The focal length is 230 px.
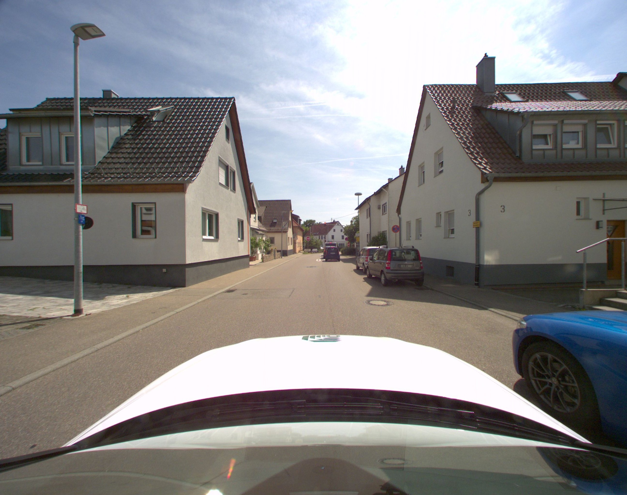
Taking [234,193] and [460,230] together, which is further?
[234,193]

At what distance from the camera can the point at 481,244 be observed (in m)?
8.07

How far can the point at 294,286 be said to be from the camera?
354 inches

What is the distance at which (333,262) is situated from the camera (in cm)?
2327

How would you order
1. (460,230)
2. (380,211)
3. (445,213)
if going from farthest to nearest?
(380,211) → (445,213) → (460,230)

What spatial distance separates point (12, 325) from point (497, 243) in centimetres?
1244

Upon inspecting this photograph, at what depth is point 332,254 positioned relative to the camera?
79.6 ft

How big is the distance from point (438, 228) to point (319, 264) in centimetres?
1090

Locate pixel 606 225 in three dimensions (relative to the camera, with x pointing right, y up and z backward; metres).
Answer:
(10.07, 0.72, -8.18)

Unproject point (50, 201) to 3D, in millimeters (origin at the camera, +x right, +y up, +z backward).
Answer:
(-10085, 1659, -8852)

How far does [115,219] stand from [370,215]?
2178 cm

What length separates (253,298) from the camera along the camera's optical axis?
278 inches

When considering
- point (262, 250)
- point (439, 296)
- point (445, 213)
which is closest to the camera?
point (439, 296)

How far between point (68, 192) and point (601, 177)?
1859 centimetres

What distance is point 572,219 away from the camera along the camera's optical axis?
7930 mm

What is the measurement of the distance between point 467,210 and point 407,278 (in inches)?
134

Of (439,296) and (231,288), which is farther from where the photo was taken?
(231,288)

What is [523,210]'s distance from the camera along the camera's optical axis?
794cm

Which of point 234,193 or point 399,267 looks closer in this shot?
point 399,267

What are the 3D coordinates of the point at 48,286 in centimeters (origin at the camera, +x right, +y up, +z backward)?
(-911, -134, -793)

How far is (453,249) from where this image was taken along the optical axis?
978 centimetres

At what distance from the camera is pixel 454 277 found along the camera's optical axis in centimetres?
971

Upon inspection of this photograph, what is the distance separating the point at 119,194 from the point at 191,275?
3.93m
